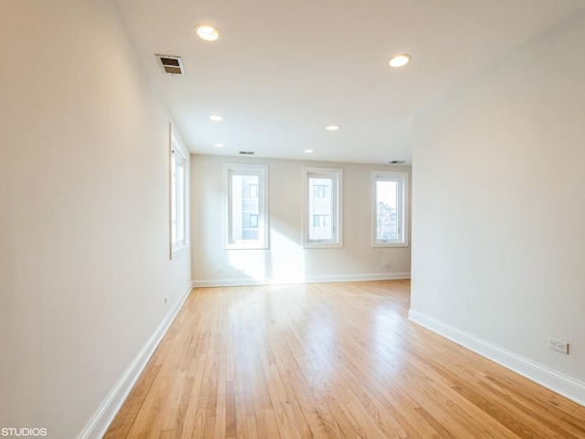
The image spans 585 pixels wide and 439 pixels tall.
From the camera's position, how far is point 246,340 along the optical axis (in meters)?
2.85

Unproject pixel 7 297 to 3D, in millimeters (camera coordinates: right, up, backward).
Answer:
(-901, -247, -910)

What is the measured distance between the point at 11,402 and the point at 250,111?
10.1 ft

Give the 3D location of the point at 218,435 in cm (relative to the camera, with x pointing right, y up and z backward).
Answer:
(-40, -116, -154)

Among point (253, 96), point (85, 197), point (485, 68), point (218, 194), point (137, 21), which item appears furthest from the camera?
point (218, 194)

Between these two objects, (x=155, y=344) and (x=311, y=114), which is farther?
(x=311, y=114)

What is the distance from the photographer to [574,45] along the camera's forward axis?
1.87 metres

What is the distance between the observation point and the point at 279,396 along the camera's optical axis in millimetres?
1900

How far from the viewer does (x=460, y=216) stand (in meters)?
2.76

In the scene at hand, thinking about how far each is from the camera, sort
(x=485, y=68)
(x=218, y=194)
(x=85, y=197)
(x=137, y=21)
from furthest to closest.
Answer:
(x=218, y=194) > (x=485, y=68) > (x=137, y=21) > (x=85, y=197)

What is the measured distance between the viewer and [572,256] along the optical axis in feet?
6.16

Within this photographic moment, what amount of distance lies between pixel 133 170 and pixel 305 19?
5.27ft

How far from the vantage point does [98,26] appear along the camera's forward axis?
1.56 meters

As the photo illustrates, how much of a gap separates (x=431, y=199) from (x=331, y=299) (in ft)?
7.33

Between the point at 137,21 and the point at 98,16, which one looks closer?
the point at 98,16

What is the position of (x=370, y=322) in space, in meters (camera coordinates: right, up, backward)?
(0.94, -1.23, -3.43)

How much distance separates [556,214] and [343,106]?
216 cm

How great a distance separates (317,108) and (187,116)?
1585 millimetres

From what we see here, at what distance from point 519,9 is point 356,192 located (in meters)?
4.43

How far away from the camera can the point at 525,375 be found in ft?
7.01

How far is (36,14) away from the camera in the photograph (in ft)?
3.48

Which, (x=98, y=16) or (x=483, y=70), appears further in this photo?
(x=483, y=70)

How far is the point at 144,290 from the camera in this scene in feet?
7.91
